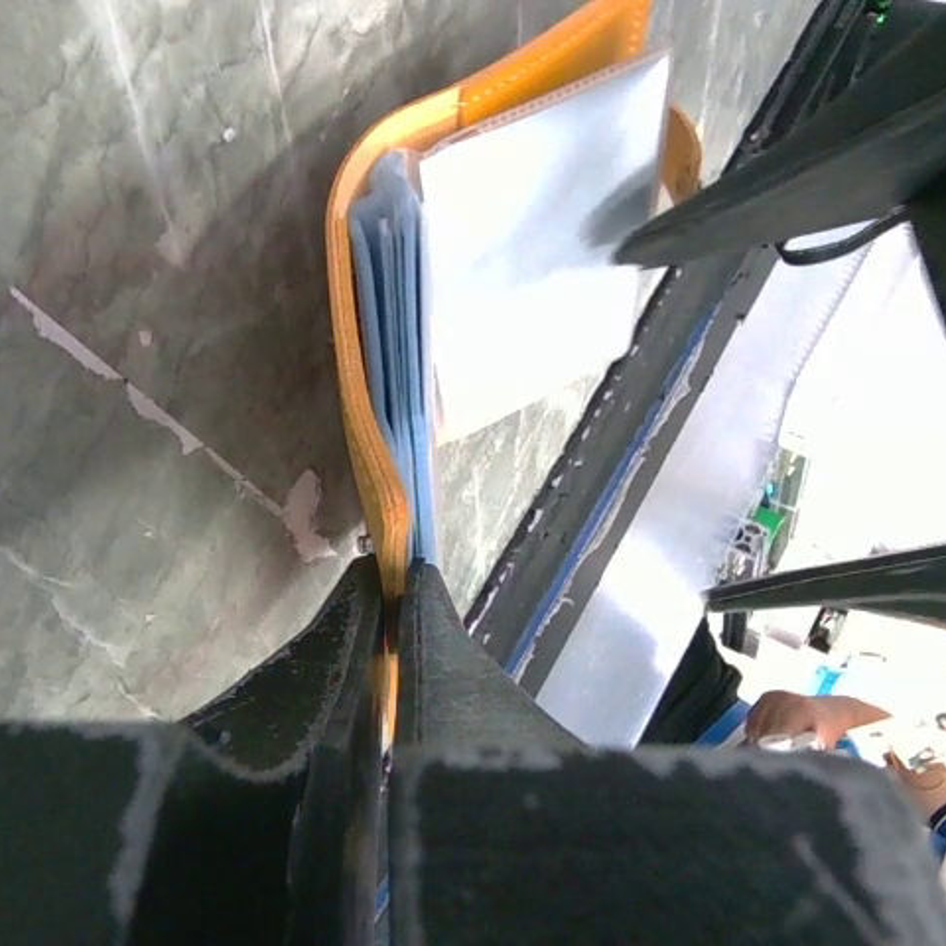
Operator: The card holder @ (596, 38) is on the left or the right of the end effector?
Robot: It's right for the card holder @ (596, 38).
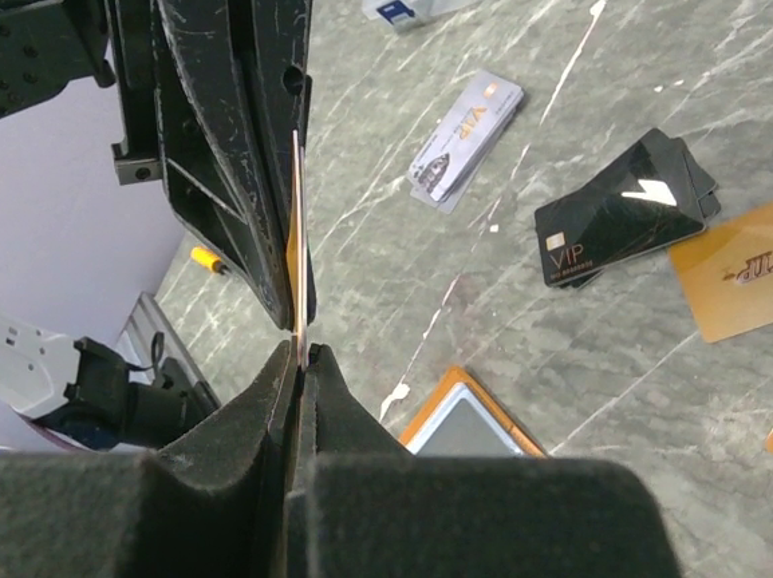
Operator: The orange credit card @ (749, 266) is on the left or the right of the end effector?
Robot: It's right for the orange credit card @ (749, 266).
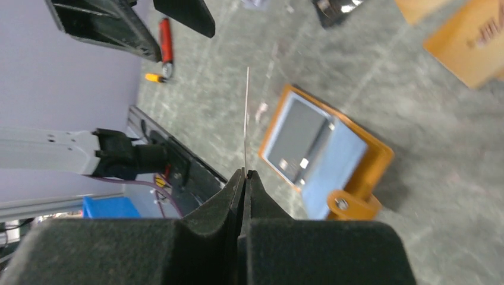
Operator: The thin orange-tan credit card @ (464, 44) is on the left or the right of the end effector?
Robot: It's right for the thin orange-tan credit card @ (464, 44).
